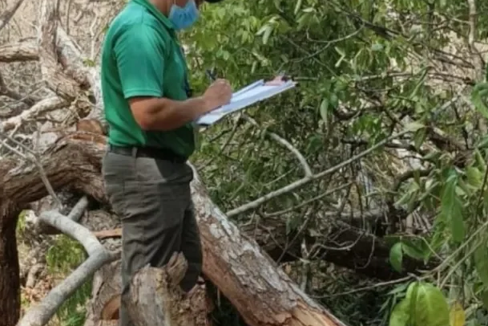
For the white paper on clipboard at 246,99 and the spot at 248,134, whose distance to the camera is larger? spot at 248,134
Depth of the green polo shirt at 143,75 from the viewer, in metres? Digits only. 4.330
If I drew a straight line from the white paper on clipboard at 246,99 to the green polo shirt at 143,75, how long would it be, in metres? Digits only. 0.406
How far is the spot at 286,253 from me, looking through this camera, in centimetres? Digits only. 600.2
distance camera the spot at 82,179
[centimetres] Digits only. 581.0
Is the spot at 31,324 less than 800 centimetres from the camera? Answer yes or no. yes
